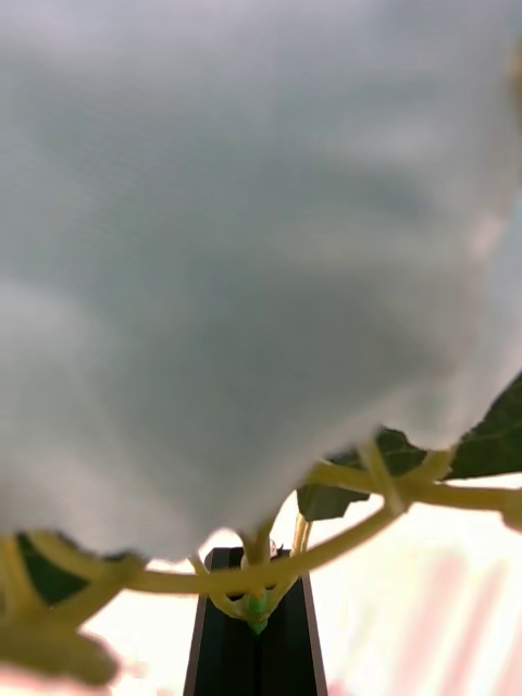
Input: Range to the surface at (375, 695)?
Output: 26.6 cm
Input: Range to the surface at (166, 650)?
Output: 30.2 cm
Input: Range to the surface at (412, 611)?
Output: 27.1 cm
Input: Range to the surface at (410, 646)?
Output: 26.6 cm
